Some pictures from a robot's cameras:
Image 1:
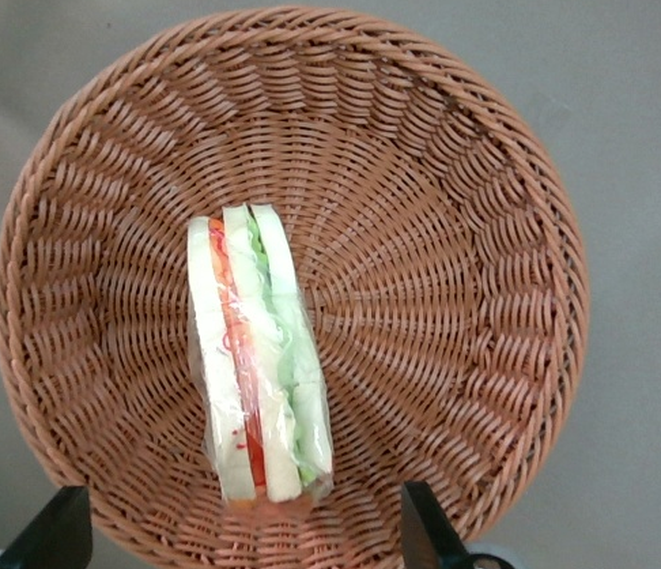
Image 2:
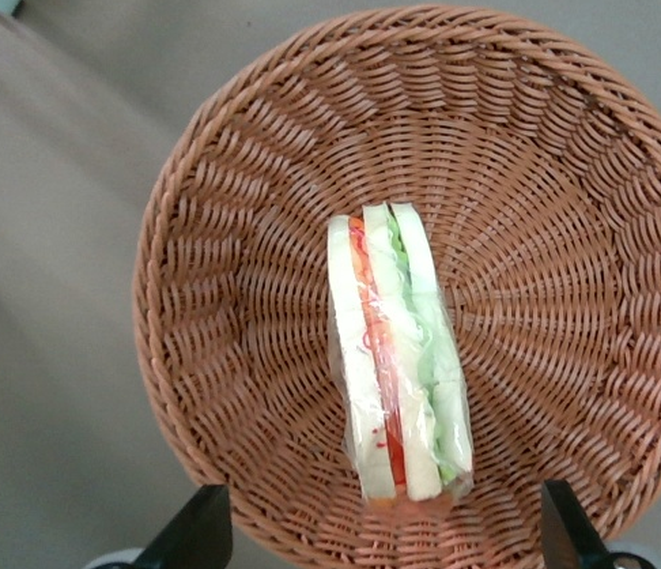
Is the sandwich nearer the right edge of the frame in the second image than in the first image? Yes
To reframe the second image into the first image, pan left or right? Right
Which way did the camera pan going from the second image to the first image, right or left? Right
